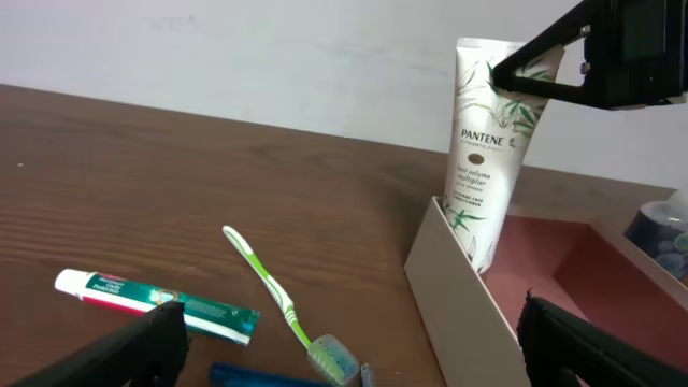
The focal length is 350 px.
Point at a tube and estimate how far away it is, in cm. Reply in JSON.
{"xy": [498, 114], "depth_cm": 25.2}
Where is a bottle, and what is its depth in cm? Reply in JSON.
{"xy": [658, 229], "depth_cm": 37.4}
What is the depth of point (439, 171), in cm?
58.8
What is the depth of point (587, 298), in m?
0.340
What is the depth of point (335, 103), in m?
0.588
